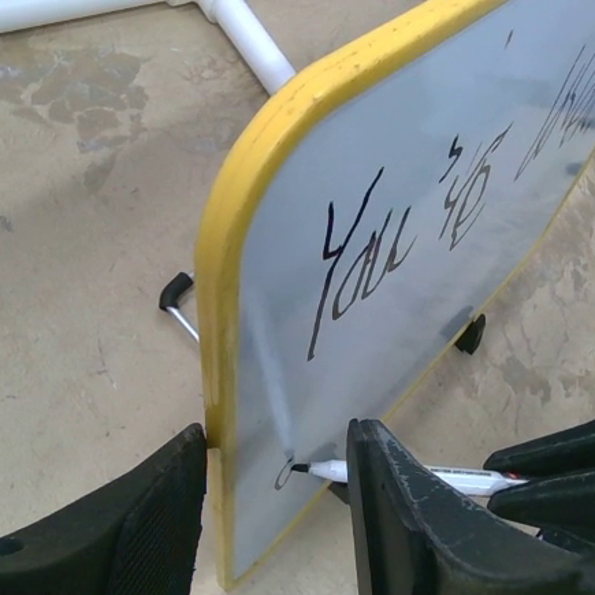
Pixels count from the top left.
Would a move to the left bring the gripper in line with the marker? (Y/N)
Answer:
N
Teleop check — nudging the hand 1 cm forward, would it still be short of the marker? (Y/N)
Answer:
Y
How far must the end effector move forward until its tips are level with the board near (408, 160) (cm)? Reply in plain English.
Answer:
Along the tool axis, the board sits beyond the tool tip by 3.1 cm.
hmm, the board... left of my hand or right? Reply in plain English.
Answer:
The board lies to the gripper's right.
